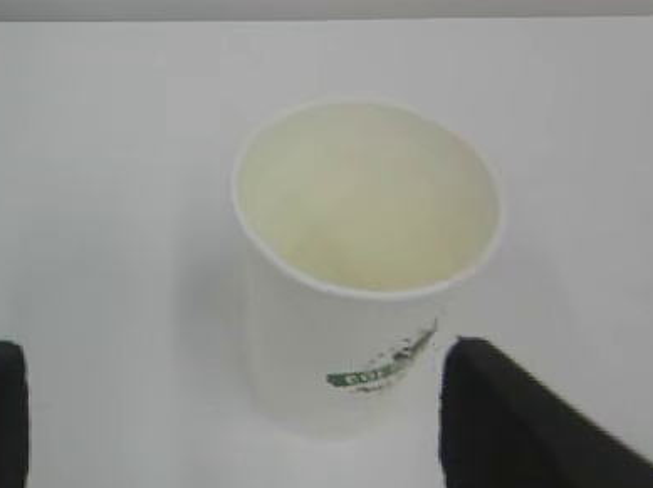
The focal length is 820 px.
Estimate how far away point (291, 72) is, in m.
0.49
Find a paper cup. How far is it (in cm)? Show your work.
Position in the image: (371, 212)
Edges: (252, 377), (422, 118)
Apparent size = sqrt((422 - 252)**2 + (377 - 118)**2) = 310 px
Real size ~ 11.8 cm
Distance from the camera = focal length * real size / apparent size = 820 * 11.8 / 310 = 31.2 cm
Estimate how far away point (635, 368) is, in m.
0.35
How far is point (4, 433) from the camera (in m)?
0.11
